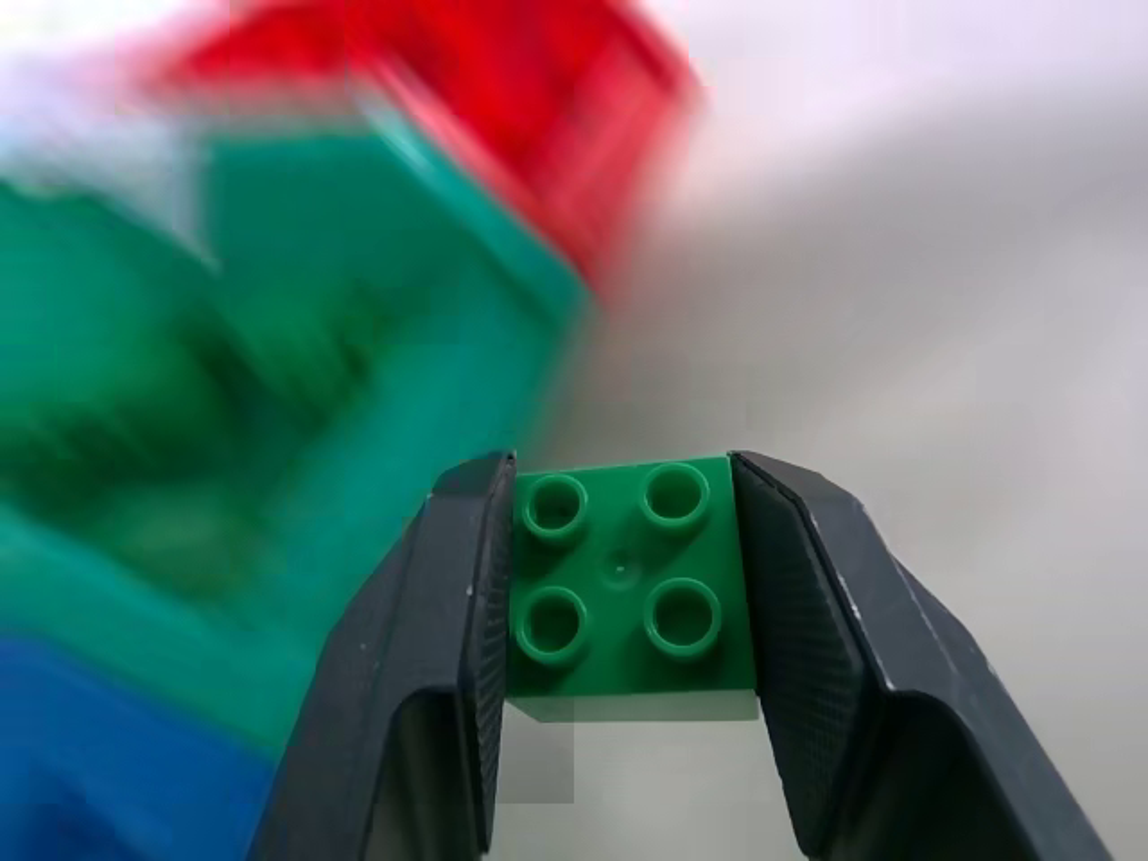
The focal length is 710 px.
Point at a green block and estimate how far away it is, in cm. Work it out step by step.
Pixel: (628, 591)
Opposite edges: (621, 468), (632, 693)
Apparent size = √((632 − 621)² + (693 − 468)²) = 225 px
Real size ≈ 2.8 cm
Depth = focal length × real size / apparent size = 710 × 2.8 / 225 = 8.8 cm
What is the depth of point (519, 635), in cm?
8.3
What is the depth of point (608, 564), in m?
0.086
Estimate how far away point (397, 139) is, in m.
0.159
